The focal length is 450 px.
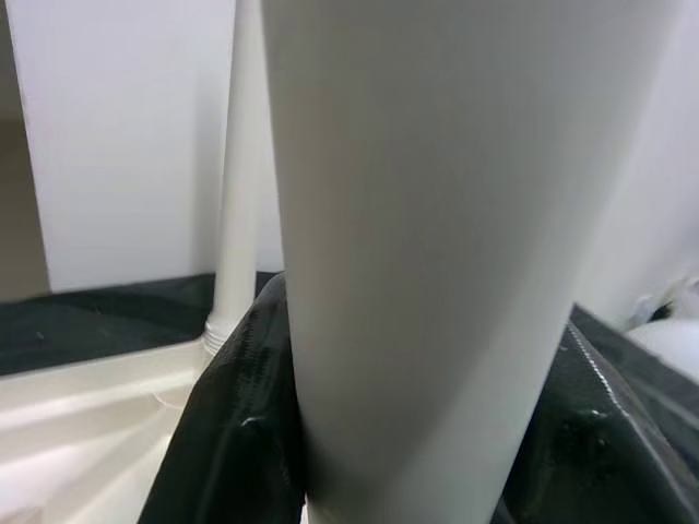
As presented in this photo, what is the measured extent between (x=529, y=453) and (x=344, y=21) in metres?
0.06

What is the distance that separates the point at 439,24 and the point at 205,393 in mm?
51

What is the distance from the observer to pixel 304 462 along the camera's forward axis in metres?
0.07

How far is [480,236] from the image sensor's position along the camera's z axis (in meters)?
0.05

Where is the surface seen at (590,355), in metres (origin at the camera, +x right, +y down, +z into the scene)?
(0.033, 0.013, 0.063)

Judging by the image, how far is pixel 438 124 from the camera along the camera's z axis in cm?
4.5

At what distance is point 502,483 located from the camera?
6.3 centimetres

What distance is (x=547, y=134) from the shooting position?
4.7 cm

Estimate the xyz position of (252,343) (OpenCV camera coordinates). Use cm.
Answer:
(-1.5, 1.2, 6.5)

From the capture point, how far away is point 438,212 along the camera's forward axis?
49 millimetres

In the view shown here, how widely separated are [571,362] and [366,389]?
30 mm

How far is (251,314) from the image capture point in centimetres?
7.2

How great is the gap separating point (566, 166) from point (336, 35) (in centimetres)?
2.9

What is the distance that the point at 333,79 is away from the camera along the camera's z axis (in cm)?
4.9

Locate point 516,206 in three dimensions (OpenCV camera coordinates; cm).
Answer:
(1.8, -0.6, 4.9)

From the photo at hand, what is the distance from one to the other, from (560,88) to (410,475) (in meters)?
0.05

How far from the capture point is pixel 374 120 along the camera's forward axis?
0.155 ft

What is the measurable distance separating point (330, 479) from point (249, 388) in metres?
0.02
